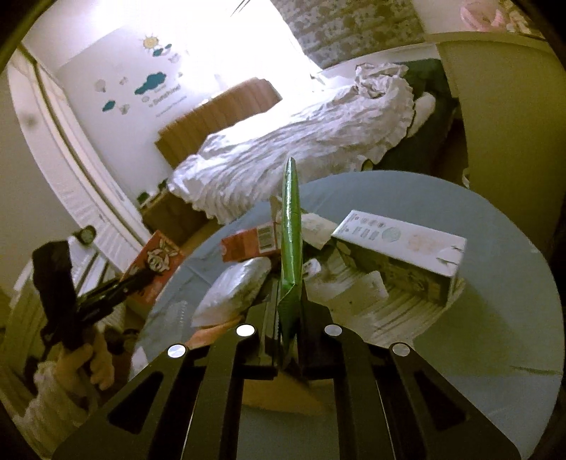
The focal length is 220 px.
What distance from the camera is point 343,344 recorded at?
0.234 feet

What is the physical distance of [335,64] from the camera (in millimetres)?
1545

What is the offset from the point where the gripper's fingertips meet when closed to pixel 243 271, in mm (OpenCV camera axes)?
(-46, 4, 109)

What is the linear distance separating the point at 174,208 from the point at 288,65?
6.420 feet

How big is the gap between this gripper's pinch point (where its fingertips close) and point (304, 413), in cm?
11.1

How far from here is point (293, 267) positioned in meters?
0.100

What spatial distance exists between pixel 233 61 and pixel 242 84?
36.3 centimetres

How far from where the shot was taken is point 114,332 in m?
0.350

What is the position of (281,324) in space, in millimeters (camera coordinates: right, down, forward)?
(-1, 40, 92)

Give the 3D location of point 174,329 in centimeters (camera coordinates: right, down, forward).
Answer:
(-16.1, 14.0, 27.2)

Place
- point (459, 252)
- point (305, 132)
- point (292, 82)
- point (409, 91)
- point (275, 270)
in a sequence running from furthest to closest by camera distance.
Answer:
1. point (292, 82)
2. point (305, 132)
3. point (409, 91)
4. point (275, 270)
5. point (459, 252)

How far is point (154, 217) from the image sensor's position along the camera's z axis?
69.78 inches

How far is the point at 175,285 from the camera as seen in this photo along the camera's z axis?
37.1 centimetres

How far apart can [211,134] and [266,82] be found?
0.979m

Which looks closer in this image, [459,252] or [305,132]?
[459,252]

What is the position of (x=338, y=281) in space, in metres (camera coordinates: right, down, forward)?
(0.058, 0.050, 0.225)

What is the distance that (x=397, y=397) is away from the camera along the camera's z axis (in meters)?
0.050

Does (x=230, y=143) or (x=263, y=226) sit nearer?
(x=263, y=226)

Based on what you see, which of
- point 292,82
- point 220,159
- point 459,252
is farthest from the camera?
point 292,82

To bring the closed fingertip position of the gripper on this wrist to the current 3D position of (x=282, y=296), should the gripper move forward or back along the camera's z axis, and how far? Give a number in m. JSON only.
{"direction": "back", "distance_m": 0.032}

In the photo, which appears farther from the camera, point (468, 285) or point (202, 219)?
point (202, 219)

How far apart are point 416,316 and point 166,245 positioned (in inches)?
10.60

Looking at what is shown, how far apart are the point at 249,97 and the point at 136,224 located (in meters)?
1.869

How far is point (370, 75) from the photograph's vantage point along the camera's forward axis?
3.690 feet

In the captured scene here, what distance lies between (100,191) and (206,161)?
95.9cm

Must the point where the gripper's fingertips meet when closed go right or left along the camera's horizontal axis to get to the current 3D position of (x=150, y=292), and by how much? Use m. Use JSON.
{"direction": "left", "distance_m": 0.156}

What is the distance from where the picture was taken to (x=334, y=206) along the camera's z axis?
0.336 m
